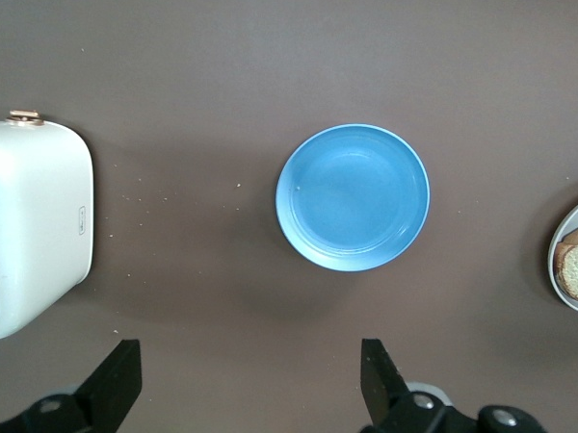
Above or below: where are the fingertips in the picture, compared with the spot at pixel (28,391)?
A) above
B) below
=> A) above
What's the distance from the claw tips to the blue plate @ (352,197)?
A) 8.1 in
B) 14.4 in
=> B) 14.4 in
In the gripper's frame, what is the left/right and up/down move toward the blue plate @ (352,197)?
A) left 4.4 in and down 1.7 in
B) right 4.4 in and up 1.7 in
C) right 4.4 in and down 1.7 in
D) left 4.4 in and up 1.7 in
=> B) right 4.4 in and up 1.7 in
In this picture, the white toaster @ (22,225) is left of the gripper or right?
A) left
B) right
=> A) left
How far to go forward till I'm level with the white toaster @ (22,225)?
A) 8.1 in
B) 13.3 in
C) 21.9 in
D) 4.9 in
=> A) 8.1 in
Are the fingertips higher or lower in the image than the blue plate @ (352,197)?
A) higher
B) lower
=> B) lower
